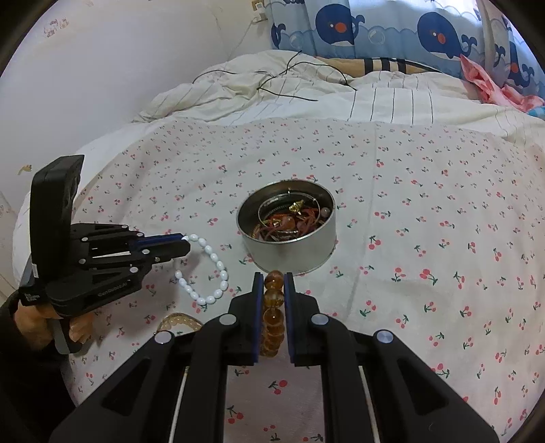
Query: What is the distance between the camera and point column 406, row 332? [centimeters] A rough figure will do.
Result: 13 cm.
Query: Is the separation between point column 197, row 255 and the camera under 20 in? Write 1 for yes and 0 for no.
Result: 1
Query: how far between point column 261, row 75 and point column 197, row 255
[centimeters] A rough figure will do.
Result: 78 cm.
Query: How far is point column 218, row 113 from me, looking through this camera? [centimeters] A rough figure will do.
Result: 67 cm.
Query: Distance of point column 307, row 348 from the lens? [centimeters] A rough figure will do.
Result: 7 cm.
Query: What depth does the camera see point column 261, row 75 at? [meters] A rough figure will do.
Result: 0.67 m.
